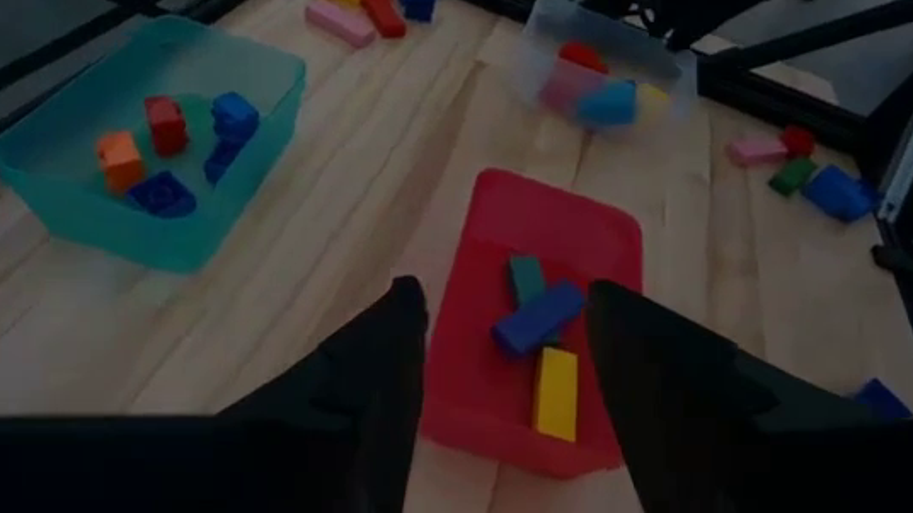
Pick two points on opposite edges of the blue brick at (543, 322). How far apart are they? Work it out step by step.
True size ≈ 2.7 cm
Edge pixels: (529, 302), (552, 335)
Size in the image = √((552 − 529)² + (335 − 302)²) = 40 px
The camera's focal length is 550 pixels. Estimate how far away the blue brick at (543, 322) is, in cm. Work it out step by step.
Depth = focal length × true size / size in the image = 550 × 2.7 / 40 = 37.1 cm
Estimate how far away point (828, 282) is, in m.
0.511
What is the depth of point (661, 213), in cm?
51.7
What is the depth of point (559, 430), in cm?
33.6
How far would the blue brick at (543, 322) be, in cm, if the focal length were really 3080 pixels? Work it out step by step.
Depth = focal length × true size / size in the image = 3080 × 2.7 / 40 = 207.9 cm
